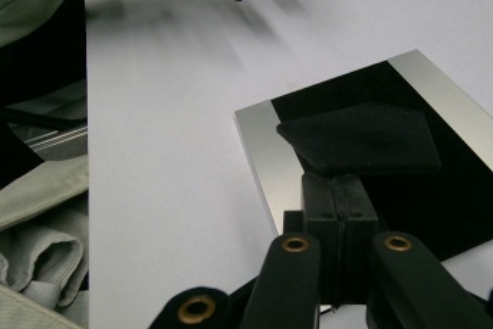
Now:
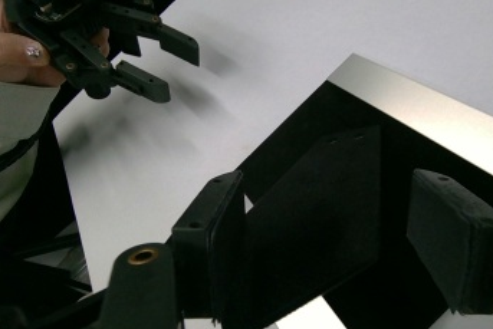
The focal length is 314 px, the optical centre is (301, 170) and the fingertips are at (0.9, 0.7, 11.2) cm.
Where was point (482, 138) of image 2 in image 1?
out of view
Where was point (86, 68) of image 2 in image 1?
out of view
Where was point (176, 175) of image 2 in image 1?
[212, 82]
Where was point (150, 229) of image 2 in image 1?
[168, 117]
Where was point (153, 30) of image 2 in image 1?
out of view
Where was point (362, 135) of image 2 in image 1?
[408, 112]
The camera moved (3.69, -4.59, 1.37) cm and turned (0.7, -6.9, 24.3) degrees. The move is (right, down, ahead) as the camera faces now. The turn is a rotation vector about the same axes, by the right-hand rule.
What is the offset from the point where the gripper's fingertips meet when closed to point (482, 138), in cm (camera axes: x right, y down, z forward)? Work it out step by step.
In image 1: out of view, so can't triangulate
Depth by eye ≈ 16.1 cm
Right of the camera = (x − centre x) × depth ÷ focal length = (482 − 301) × 16.1 ÷ 314 = 9.3 cm
Down from the camera = (y − centre y) × depth ÷ focal length = (138 − 170) × 16.1 ÷ 314 = -1.6 cm
From the fingertips = (right, down, depth) − fingertips = (9.3, -1.6, 16.1) − (0.9, 0.7, 11.2) = (8.4, -2.3, 4.9) cm
If I closed now, would that point be between the fingertips? no
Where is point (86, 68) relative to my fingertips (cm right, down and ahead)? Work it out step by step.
In image 1: out of view, so can't triangulate
Depth by eye ≈ 23.6 cm
Right of the camera ≈ -16.3 cm
Down from the camera ≈ -7.8 cm
From the fingertips = (right, down, depth) − fingertips = (-16.3, -7.8, 23.6) − (0.9, 0.7, 11.2) = (-17.2, -8.5, 12.4) cm
If I closed now, would that point be between the fingertips? no
